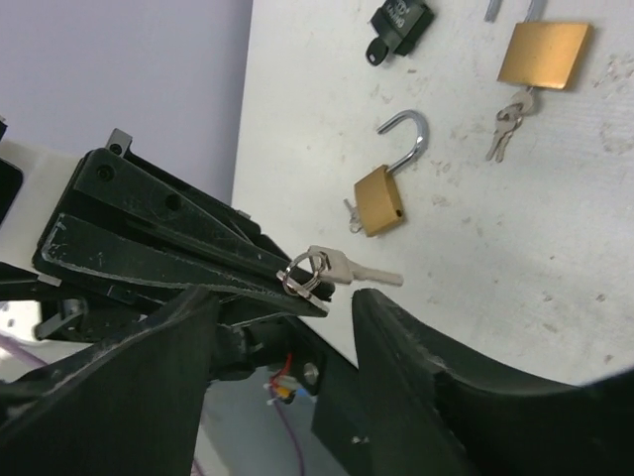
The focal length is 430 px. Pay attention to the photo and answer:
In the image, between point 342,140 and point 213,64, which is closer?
point 342,140

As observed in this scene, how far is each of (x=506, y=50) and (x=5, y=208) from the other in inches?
14.94

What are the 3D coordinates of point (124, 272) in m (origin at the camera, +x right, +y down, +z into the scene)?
(-0.084, 0.015, 0.182)

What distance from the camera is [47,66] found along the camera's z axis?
0.616 meters

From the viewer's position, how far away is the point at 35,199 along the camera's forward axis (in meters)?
0.184

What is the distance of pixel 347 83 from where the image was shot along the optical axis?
0.535m

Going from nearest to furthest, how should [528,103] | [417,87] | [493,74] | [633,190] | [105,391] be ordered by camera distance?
1. [105,391]
2. [633,190]
3. [528,103]
4. [493,74]
5. [417,87]

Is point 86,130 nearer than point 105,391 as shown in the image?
No

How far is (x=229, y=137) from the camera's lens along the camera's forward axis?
815 millimetres

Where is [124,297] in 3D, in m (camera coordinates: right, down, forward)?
(-0.094, 0.029, 0.203)

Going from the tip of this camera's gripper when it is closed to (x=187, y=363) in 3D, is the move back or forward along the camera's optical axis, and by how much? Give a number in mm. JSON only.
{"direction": "back", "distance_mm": 39}

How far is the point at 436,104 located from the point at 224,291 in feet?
1.071

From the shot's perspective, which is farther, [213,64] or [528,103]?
[213,64]

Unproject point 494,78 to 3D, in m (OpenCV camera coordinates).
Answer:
(0.153, -0.137, 0.378)

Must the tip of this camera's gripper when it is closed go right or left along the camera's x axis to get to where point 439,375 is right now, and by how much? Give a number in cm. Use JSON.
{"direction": "right", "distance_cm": 3.2}

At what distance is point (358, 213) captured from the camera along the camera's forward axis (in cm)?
52.2

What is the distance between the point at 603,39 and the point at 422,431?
0.345 m

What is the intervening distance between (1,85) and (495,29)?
0.652 m

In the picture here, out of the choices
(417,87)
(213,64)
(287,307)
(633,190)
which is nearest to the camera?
(287,307)

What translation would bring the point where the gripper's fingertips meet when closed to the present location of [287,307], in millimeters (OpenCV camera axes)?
(0, 11, 29)

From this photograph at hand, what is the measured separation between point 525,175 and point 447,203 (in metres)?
0.079

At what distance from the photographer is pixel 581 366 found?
1.085 feet

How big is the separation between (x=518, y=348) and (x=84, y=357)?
0.368 meters

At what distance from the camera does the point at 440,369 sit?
0.244 feet

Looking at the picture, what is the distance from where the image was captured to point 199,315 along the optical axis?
0.124 m

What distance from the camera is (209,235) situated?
18.7 cm

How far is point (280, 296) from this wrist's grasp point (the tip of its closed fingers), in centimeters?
2.9
